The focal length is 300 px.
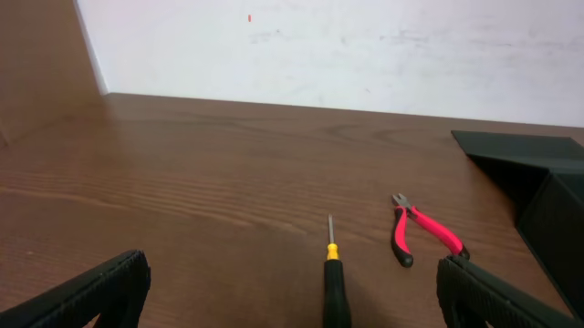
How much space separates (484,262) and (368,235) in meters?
0.117

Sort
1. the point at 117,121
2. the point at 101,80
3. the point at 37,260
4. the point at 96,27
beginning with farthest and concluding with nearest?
the point at 101,80, the point at 96,27, the point at 117,121, the point at 37,260

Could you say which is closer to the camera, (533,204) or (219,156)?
(533,204)

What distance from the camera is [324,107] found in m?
0.621

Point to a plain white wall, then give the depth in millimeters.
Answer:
[366,55], 549 millimeters

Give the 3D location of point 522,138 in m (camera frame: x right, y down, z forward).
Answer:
(0.389, -0.044, 0.500)

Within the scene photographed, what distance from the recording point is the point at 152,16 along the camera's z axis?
1.953ft

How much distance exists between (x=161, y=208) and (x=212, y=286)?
0.140m

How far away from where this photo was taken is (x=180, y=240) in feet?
1.059

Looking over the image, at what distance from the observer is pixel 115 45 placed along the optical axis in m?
0.646

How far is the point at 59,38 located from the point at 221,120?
365 mm

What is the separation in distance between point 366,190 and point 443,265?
30.6 centimetres

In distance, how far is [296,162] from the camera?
17.73 inches

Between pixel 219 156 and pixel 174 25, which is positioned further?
pixel 174 25

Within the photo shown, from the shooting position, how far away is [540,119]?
0.545 metres

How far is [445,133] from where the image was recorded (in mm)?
528

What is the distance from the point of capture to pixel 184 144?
501 millimetres

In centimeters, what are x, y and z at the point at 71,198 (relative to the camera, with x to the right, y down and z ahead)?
(-29.0, 4.4, 38.2)
